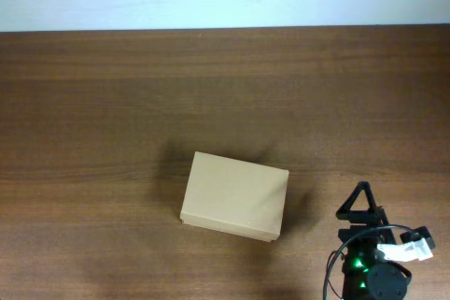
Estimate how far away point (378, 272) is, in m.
0.600
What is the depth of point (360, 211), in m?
0.694
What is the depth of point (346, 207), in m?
0.711
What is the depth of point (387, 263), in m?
0.606
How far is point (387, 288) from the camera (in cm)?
58.9
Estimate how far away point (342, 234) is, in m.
0.701
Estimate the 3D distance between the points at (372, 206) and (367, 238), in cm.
5.3
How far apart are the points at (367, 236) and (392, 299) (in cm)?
11.8
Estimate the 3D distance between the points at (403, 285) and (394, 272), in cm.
2.0
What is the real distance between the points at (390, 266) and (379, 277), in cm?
2.4
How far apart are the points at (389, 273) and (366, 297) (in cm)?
4.8
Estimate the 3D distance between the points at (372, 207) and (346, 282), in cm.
12.6
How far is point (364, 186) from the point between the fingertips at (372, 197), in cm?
5.3
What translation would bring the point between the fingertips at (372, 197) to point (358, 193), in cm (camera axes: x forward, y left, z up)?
-3.9, 4.1, 1.0
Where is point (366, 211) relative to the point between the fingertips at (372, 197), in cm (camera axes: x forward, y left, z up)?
-7.5, 4.2, -1.6
